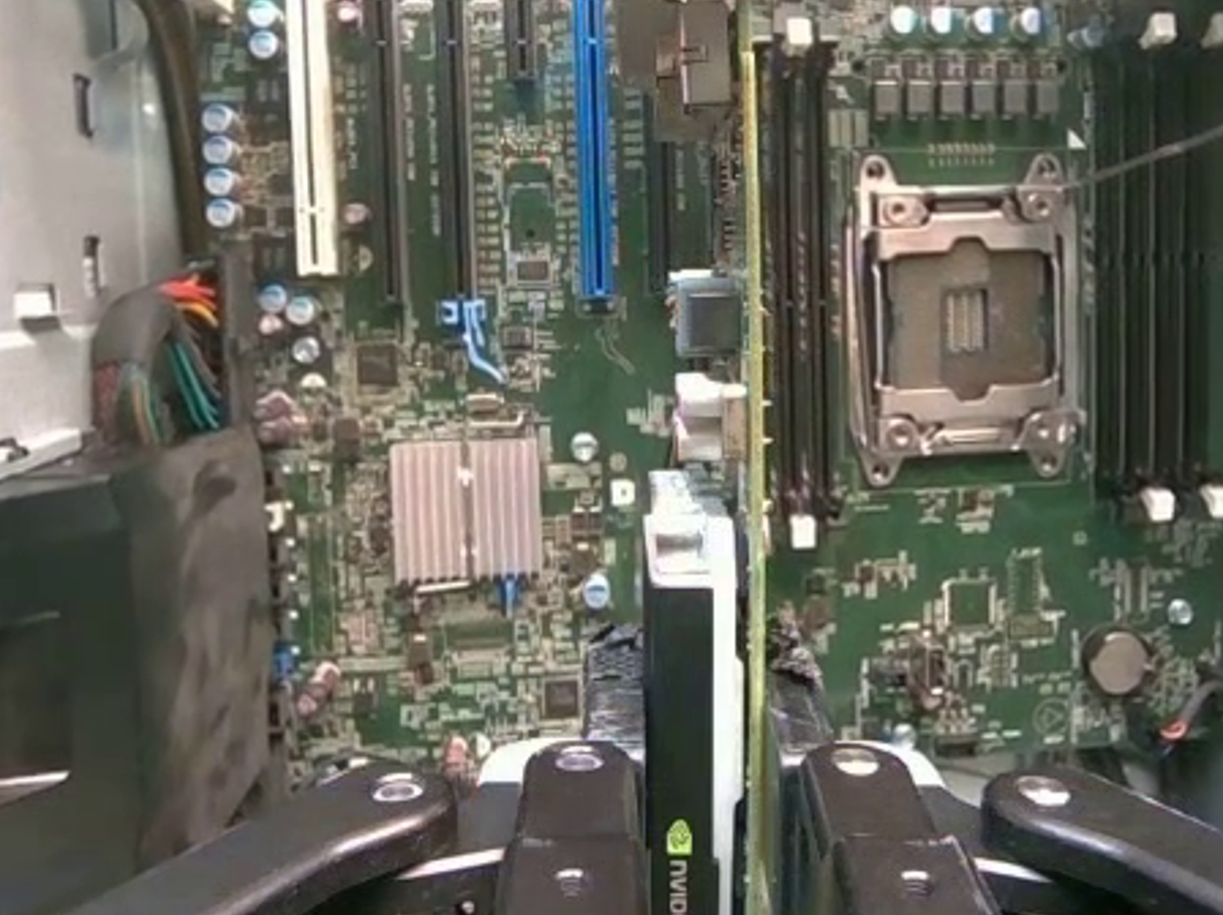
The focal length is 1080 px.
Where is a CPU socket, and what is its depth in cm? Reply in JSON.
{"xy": [960, 276], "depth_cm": 33.7}
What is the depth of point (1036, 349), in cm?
34.1
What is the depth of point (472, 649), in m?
0.331
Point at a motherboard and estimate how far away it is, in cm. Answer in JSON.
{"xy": [494, 257], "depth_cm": 32.5}
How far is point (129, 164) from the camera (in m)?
0.282
